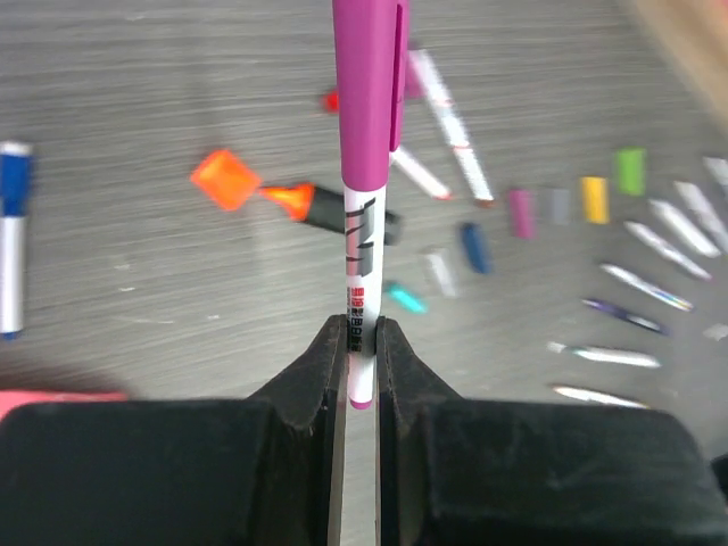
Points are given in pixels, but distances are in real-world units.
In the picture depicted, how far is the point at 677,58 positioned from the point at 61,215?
0.51 meters

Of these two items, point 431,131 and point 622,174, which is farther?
point 622,174

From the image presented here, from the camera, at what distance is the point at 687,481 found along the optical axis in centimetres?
3.1

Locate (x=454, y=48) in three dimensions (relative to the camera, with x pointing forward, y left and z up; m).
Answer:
(0.328, -0.067, 0.168)

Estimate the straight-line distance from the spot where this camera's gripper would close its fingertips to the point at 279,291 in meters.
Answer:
0.18

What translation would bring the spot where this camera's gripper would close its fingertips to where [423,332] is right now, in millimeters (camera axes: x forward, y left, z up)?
(214, -51, -30)

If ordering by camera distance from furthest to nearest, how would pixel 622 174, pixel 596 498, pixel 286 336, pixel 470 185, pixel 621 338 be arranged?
pixel 621 338 > pixel 622 174 > pixel 470 185 > pixel 286 336 > pixel 596 498

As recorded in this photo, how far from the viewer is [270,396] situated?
8.2 cm

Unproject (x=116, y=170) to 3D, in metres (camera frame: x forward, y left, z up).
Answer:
(0.267, 0.150, 0.063)

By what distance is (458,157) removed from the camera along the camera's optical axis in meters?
0.34

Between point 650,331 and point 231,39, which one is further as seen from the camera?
point 650,331

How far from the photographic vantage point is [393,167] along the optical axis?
328mm

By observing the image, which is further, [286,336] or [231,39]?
[286,336]

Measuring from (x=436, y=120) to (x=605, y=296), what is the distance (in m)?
0.24

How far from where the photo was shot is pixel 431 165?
0.34 meters

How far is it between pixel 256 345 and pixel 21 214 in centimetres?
16.0

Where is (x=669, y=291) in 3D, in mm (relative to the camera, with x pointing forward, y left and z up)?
(456, -316, -18)

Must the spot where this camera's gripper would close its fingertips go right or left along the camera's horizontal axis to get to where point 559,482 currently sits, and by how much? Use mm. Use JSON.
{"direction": "right", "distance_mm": 16}

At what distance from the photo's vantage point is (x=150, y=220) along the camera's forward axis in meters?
0.28

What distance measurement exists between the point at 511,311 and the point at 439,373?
84 millimetres

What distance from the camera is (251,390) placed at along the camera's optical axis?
1.057 feet

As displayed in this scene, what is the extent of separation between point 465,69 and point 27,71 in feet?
0.92

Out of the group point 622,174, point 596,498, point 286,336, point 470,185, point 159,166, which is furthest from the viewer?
point 622,174

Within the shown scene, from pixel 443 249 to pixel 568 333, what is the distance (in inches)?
6.44

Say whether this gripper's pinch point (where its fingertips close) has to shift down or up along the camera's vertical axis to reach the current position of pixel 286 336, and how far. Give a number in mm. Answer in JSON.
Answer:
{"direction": "down", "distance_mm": 28}

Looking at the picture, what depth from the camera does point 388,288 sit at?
13.56 inches

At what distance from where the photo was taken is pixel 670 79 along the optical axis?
0.41 m
